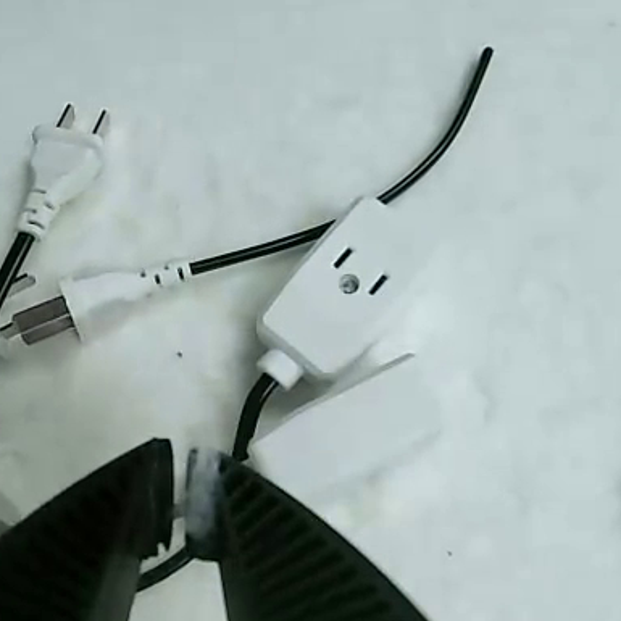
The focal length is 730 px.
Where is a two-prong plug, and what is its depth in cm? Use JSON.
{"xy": [66, 162], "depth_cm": 23.3}
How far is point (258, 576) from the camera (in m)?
0.102
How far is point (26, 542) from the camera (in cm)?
10.6
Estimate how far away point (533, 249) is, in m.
0.220
